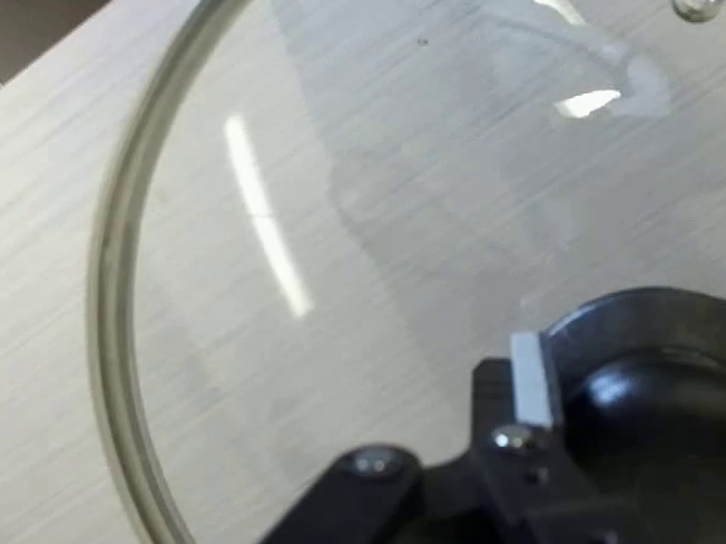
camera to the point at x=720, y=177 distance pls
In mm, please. 315 mm or so.
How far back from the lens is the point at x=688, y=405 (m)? Roughly 0.153 m.
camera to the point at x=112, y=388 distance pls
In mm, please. About 228 mm.
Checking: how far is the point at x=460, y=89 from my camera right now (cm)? Depth: 32.6 cm.
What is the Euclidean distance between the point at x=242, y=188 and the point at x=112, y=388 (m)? ~0.135 m
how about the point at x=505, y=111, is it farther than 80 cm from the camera no
